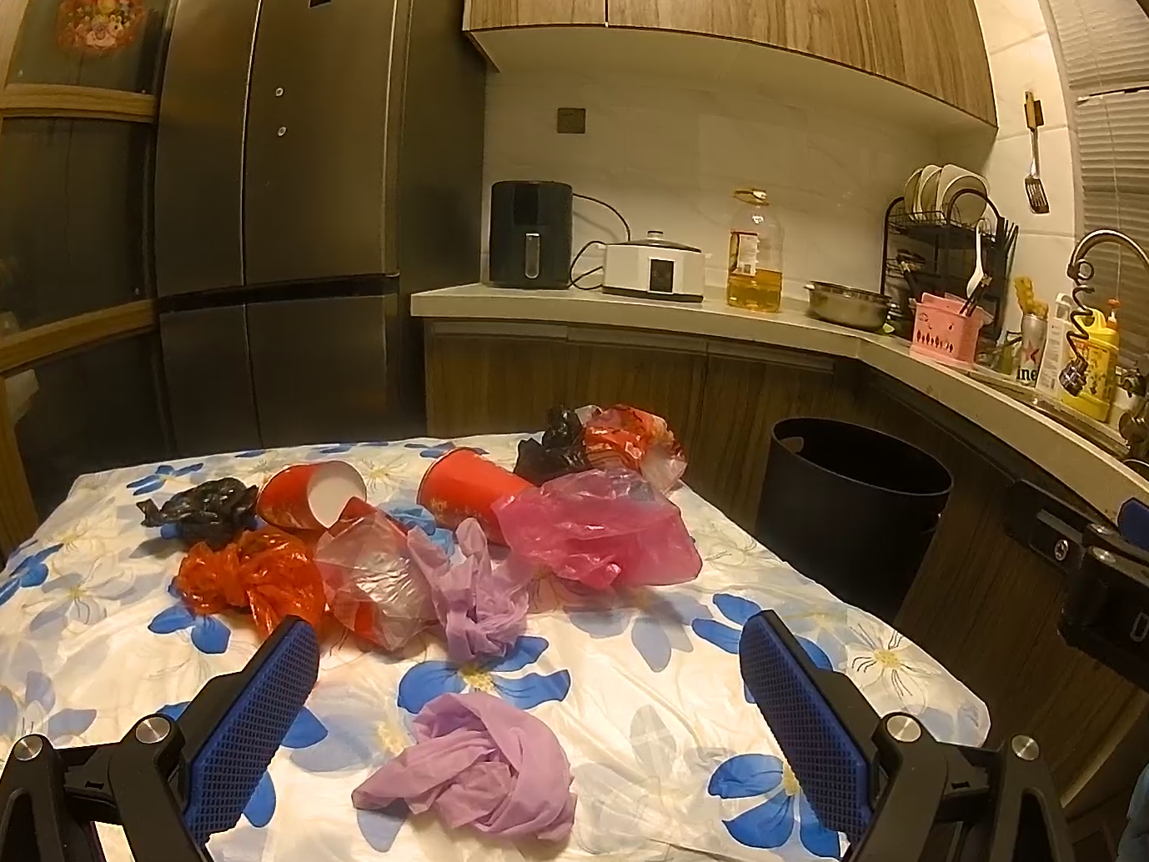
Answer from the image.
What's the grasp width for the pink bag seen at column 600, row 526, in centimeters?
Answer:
For the pink bag seen at column 600, row 526, the width is 7.9 centimeters.
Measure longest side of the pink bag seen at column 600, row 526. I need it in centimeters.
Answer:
Measured end to end, the pink bag seen at column 600, row 526 is approximately 11.8 centimeters.
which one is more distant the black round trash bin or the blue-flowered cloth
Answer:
Looking at the black round trash bin and the blue-flowered cloth, the one further back is the black round trash bin.
